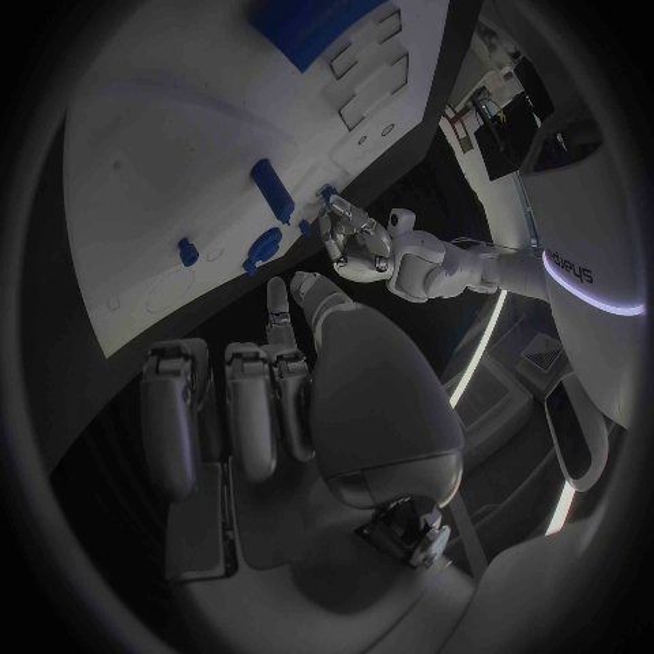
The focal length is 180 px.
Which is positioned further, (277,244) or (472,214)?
(472,214)

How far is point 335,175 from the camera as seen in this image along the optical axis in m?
0.241

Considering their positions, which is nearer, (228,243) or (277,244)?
(228,243)

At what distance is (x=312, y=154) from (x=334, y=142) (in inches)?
1.23

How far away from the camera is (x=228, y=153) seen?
3.27 inches

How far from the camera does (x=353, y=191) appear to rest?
40.4 cm

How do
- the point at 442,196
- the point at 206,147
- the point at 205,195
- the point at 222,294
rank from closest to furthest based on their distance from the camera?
the point at 206,147 → the point at 205,195 → the point at 222,294 → the point at 442,196

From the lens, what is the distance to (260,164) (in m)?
0.109

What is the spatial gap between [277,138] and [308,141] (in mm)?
57

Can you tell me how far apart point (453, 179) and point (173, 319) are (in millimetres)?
2067

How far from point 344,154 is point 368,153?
7.4cm

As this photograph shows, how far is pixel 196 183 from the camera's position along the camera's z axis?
0.270 ft

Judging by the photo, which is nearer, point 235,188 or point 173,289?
point 235,188

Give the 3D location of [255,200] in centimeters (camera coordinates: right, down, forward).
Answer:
(-6.3, -9.5, 15.3)

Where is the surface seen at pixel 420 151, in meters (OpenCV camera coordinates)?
(0.314, -0.442, 0.432)

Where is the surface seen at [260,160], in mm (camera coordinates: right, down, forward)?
(-44, -97, 109)

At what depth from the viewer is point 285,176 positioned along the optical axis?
17.0 cm

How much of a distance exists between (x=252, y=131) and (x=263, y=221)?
0.472 ft

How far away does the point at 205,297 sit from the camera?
0.280 metres

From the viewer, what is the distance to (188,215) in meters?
0.097

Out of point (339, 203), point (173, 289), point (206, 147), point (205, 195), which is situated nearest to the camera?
point (206, 147)

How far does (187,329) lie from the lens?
31.5 cm

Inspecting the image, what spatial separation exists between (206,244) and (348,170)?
0.760 feet
